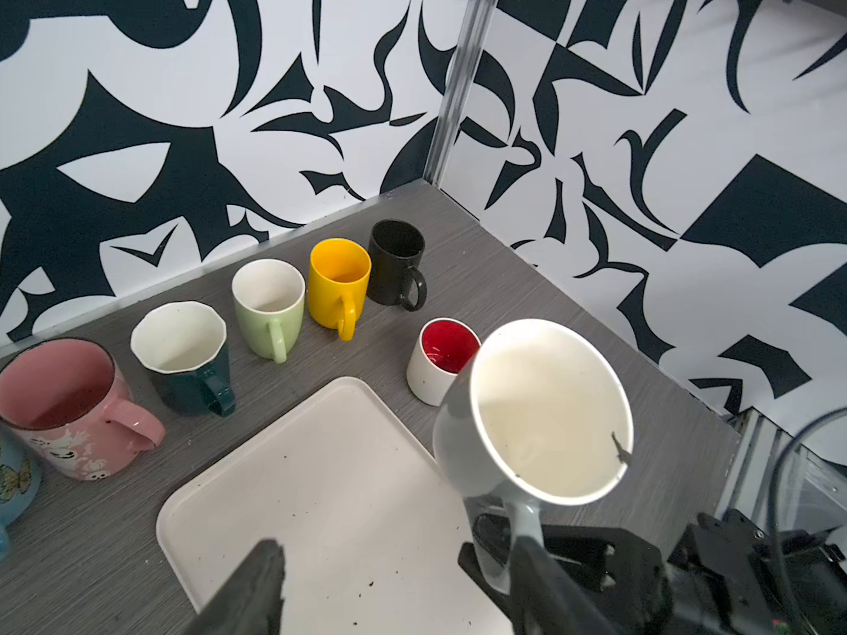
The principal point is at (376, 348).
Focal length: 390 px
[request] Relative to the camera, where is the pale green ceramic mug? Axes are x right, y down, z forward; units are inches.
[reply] (-6.2, -2.5, 19.4)
